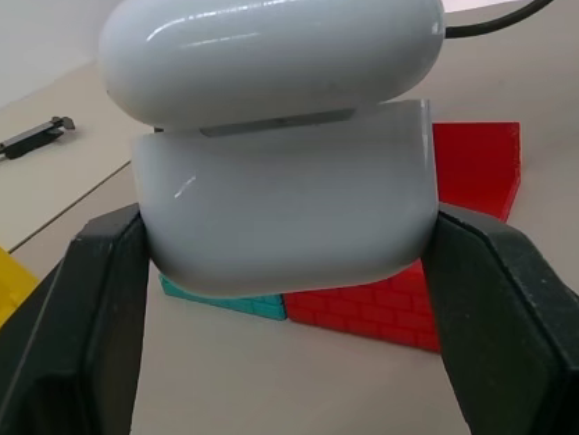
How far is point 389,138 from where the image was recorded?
0.288 ft

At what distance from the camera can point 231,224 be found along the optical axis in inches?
3.50

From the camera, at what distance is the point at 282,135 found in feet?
0.28

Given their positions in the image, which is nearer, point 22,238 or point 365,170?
point 365,170

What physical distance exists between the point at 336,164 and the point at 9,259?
181mm

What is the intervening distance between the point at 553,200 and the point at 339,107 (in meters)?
0.23

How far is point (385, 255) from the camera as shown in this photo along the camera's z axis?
90mm

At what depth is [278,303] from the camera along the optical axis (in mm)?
240

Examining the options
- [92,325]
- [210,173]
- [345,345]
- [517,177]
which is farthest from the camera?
[517,177]

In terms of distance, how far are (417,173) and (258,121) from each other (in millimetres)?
26

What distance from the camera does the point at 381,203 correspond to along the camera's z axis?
0.09 meters

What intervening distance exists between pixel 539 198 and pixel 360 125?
227 mm

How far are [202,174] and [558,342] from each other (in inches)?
2.12

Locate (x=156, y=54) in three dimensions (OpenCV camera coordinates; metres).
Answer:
(-0.018, -0.022, 0.071)

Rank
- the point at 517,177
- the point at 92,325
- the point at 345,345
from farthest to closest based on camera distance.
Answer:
the point at 517,177 → the point at 345,345 → the point at 92,325

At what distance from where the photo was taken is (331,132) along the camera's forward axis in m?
0.09

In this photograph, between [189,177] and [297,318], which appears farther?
[297,318]

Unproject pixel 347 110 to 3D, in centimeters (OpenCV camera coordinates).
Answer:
(0.9, -1.7, 8.7)

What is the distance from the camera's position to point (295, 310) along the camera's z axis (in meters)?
0.24

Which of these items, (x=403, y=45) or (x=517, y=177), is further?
(x=517, y=177)

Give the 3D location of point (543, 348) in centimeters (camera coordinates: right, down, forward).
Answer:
(2.9, 1.5, 6.5)

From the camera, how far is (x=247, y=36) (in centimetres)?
7.3

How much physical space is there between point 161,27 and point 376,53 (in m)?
0.03
